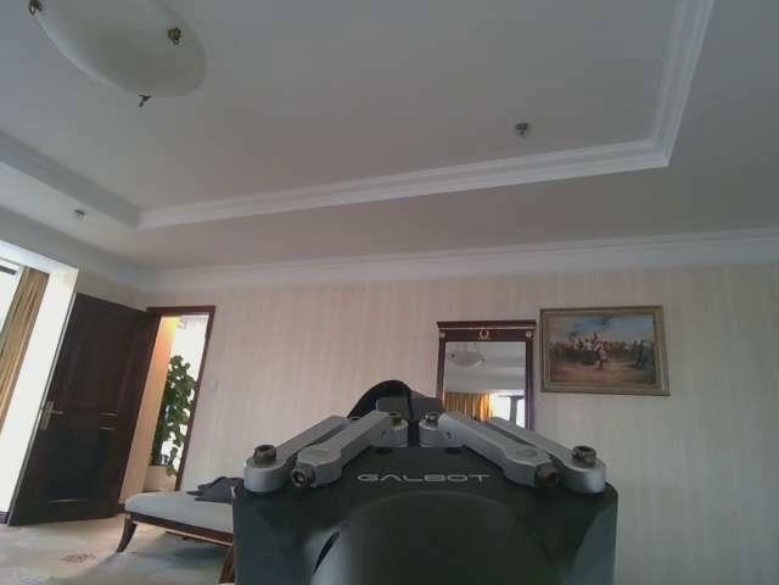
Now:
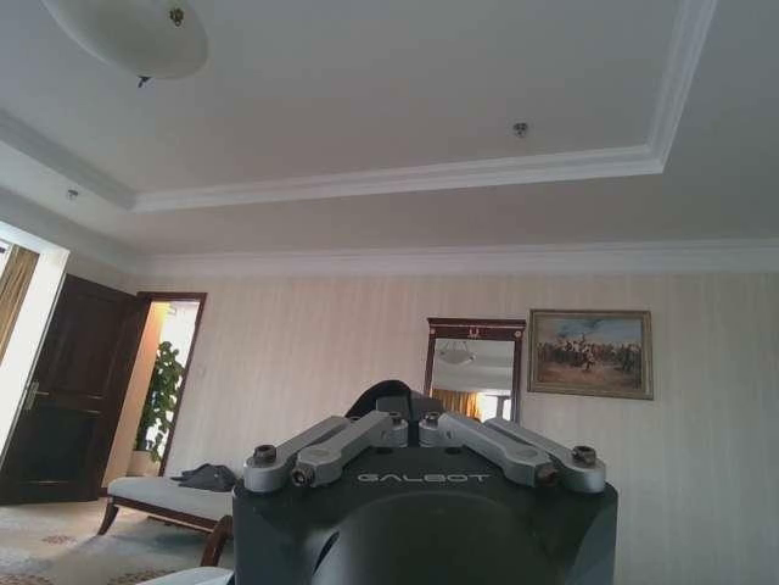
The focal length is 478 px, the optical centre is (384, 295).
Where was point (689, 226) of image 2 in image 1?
[697, 218]
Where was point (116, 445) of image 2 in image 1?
[131, 461]
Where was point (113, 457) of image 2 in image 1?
[129, 473]
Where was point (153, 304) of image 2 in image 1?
[163, 318]
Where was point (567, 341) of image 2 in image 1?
[579, 340]
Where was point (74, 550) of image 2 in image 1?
[94, 568]
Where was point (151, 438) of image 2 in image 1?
[166, 452]
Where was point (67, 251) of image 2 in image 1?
[76, 270]
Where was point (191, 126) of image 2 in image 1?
[193, 141]
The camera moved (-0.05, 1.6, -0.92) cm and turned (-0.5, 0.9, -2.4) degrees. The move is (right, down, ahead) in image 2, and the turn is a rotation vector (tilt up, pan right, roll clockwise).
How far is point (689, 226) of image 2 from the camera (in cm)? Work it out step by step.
Match in image 1: (697, 218)
Lens distortion: small
Corrected for the turn = (697, 218) rotated by (0.5, -0.9, 2.4) degrees = (690, 227)
Shift in x = 690 - 689 = 1 px, too small to triangulate
Depth ~ 306.6 cm
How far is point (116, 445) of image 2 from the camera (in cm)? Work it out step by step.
Match in image 1: (131, 461)
Lens distortion: small
Corrected for the turn = (131, 461) rotated by (0.5, -0.9, 2.4) degrees = (115, 447)
Shift in y = 447 - 445 = 2 px, too small to triangulate
Depth ~ 474.1 cm
